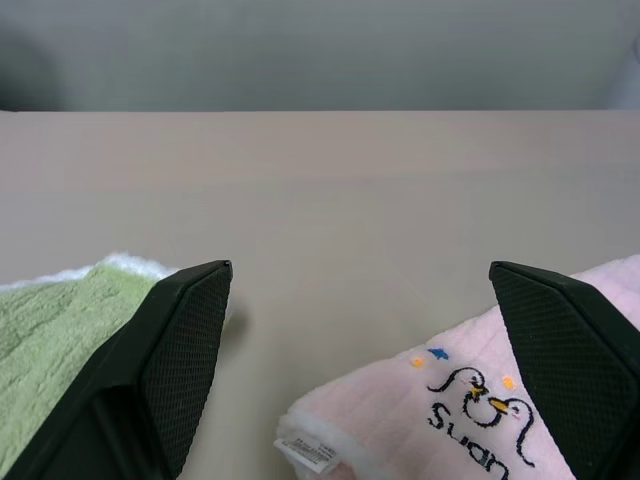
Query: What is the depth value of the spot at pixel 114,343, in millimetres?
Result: 64 mm.
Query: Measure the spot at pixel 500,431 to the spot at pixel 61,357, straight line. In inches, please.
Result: 7.8 in.
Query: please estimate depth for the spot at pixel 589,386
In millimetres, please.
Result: 67 mm.
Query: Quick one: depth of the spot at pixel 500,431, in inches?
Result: 7.1 in.
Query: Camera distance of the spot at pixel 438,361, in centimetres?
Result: 21.3 cm.
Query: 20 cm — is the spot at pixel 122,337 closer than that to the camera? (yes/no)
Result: Yes.
